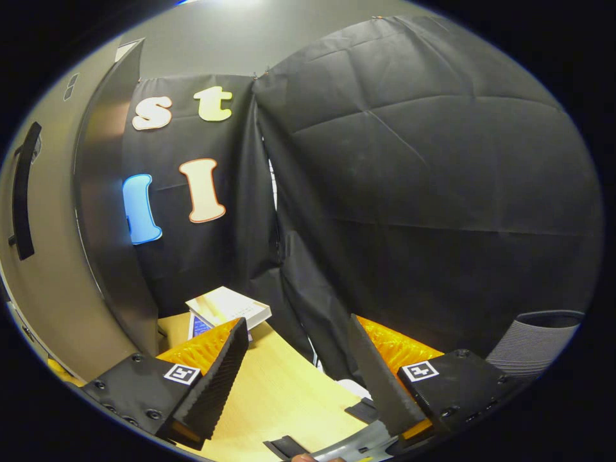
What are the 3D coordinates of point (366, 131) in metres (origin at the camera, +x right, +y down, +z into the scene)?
(0.166, -0.312, 0.493)

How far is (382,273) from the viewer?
0.573 metres

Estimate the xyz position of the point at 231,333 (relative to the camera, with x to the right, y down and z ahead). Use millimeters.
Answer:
(-47, 73, 108)

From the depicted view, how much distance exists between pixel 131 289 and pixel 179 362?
0.459 m

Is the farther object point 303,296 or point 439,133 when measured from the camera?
point 303,296

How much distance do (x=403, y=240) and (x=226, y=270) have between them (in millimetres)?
753

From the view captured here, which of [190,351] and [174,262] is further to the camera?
[174,262]

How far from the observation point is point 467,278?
0.374 metres

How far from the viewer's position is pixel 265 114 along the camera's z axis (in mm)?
830

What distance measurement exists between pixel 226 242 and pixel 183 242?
0.208 meters

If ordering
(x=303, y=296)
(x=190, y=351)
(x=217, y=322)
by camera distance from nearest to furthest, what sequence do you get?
(x=190, y=351) < (x=217, y=322) < (x=303, y=296)

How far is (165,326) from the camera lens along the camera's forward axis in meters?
0.565

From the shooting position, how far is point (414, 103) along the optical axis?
366mm

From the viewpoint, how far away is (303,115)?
650mm

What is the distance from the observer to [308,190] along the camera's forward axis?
0.750 metres

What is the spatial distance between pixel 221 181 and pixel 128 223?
0.461 m

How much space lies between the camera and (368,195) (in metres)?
0.546

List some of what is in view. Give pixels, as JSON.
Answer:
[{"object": "wooden table", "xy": [270, 398]}]
